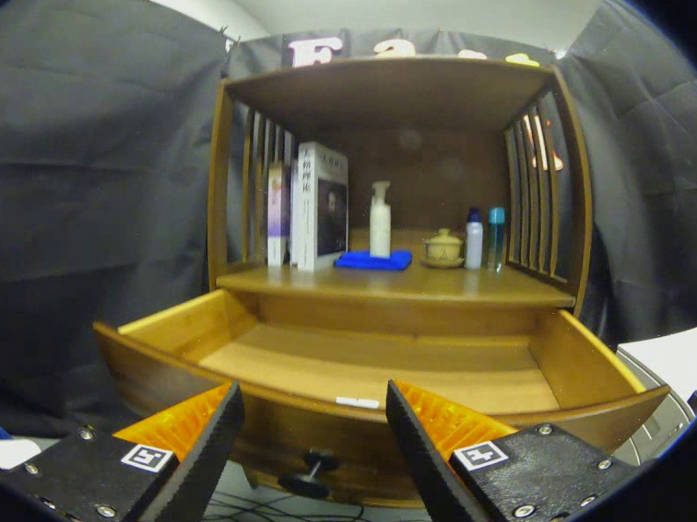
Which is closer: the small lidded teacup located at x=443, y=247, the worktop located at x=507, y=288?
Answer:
the worktop
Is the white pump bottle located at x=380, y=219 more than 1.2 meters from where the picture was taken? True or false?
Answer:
false
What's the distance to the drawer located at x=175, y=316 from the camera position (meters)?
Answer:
~0.322 meters
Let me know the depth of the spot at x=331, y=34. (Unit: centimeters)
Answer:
~119.3 centimeters
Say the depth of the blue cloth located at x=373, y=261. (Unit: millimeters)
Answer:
~569 millimeters
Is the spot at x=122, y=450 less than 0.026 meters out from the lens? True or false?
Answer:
false
